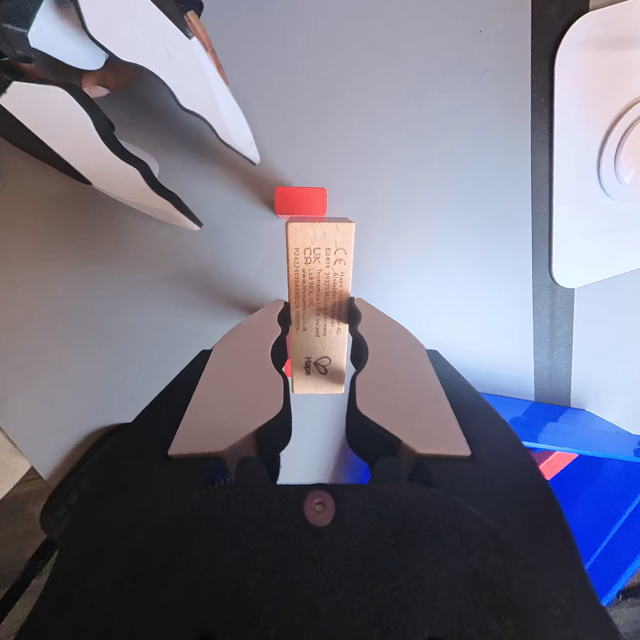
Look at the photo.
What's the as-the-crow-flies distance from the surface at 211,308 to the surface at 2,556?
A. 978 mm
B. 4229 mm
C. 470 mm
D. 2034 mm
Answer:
D
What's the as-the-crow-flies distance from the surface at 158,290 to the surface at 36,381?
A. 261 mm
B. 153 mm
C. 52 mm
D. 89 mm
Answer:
B
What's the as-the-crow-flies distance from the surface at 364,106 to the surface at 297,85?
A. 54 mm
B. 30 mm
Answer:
A
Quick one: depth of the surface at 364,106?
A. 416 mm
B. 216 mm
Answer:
B
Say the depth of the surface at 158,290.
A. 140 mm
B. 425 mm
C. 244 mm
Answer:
C
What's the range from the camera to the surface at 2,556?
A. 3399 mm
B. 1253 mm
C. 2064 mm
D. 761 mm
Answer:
B
